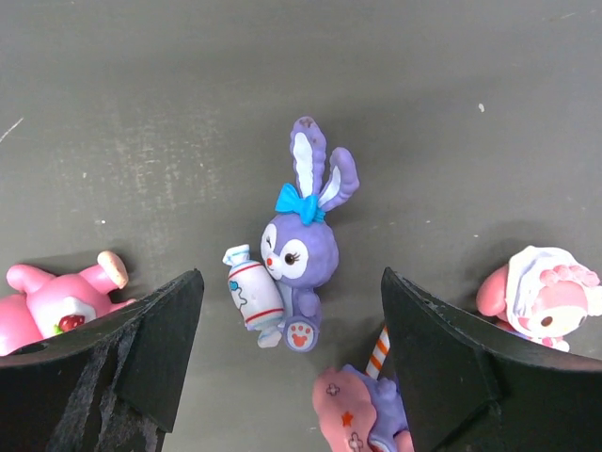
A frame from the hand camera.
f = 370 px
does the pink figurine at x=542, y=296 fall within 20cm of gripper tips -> yes
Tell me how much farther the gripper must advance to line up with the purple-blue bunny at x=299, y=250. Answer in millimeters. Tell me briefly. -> The gripper's remaining advance to be level with the purple-blue bunny at x=299, y=250 is 6mm.
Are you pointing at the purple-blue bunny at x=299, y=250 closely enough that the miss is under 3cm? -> yes
